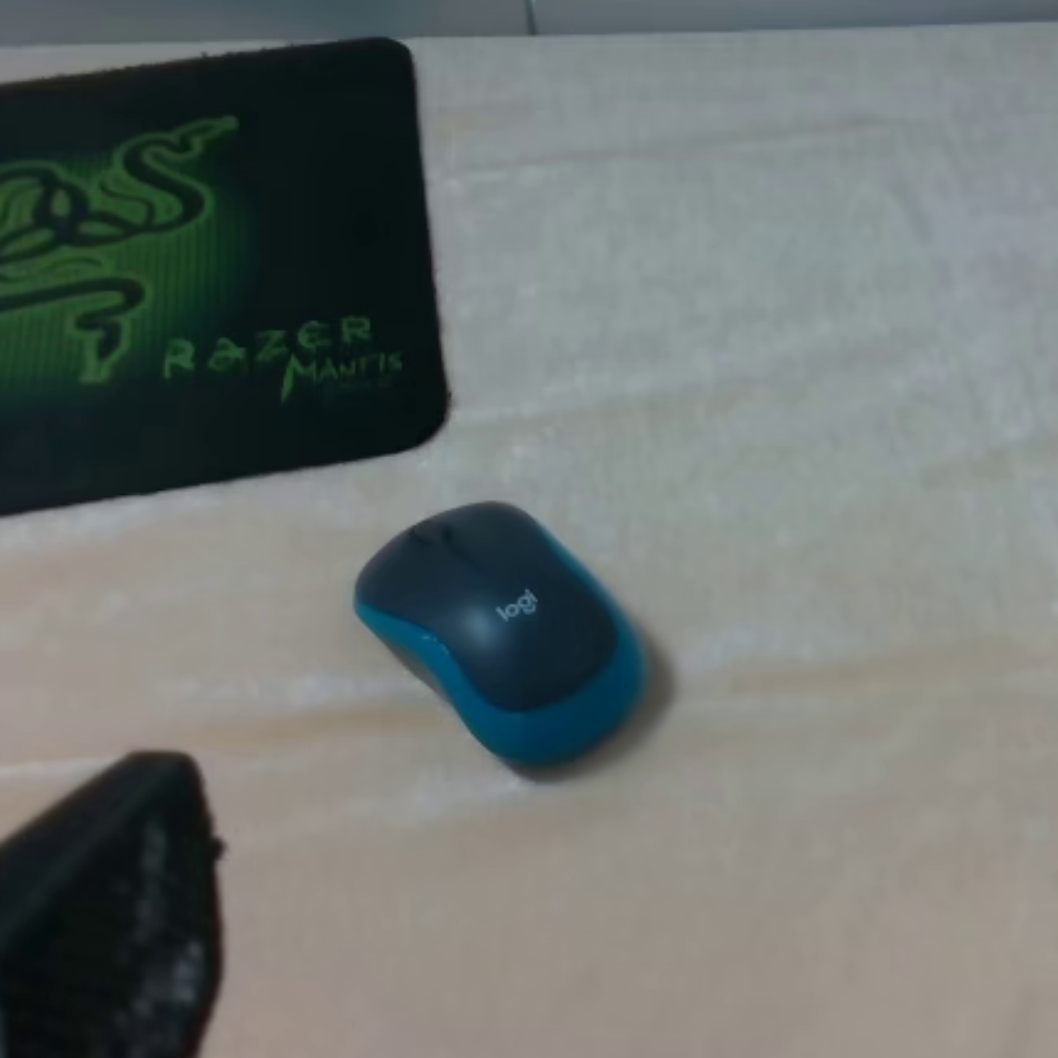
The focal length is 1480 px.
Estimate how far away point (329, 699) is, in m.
0.425
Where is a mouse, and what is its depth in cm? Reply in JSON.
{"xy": [477, 595], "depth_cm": 40.2}
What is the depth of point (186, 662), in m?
0.437
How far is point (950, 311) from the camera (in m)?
0.526
